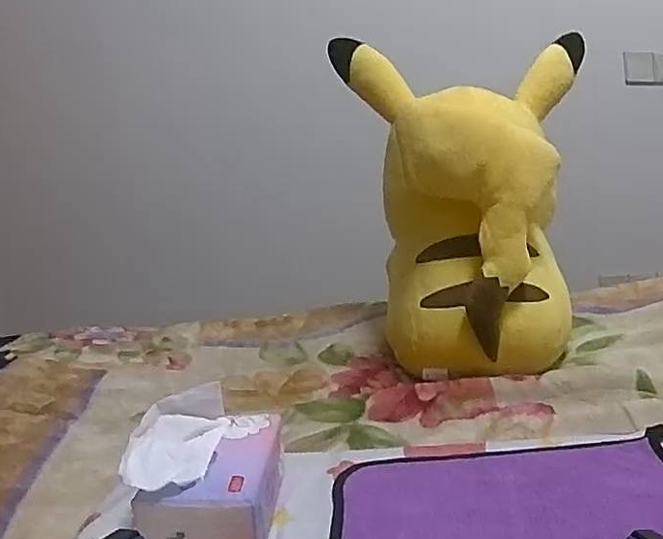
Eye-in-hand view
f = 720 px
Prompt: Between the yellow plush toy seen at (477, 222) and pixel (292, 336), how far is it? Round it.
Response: 14 inches.

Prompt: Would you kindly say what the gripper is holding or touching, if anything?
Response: Nothing that can be seen.

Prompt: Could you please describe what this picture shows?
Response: A yellow Pikachu plush toy faces away from the camera on a floral-patterned cover, with a tissue box and a purple cloth with dark edging in the foreground and a plain grey wall behind.

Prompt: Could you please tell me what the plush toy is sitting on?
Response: The plush toy is sitting on a floral bedspread.

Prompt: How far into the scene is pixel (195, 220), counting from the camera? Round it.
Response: 74 inches.

